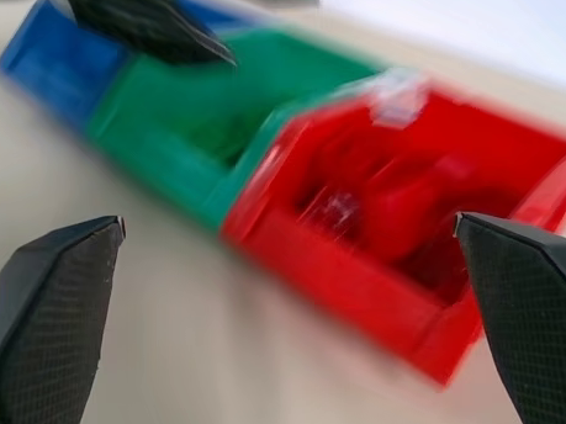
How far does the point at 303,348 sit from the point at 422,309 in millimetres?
59

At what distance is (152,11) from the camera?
20.2 centimetres

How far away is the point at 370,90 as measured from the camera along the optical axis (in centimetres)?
29.2

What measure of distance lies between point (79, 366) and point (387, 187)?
0.223 m

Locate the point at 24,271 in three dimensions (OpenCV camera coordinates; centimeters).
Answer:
(-3.7, 0.9, 6.8)

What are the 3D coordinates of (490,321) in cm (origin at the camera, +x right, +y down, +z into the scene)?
(3.8, 2.0, 9.0)

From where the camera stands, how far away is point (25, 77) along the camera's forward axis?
0.344 metres

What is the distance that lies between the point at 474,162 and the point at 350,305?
0.143 m

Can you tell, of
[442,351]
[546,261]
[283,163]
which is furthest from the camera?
[283,163]

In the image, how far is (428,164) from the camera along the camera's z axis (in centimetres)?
29.9

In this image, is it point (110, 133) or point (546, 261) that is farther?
point (110, 133)

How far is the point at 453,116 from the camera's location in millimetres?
303

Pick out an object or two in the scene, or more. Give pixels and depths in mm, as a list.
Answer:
- bins (374, 280): 210 mm

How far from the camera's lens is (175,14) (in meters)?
0.199

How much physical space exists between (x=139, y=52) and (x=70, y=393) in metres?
0.178

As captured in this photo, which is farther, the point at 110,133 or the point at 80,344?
the point at 110,133

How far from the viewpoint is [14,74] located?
347 mm

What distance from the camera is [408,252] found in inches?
9.57
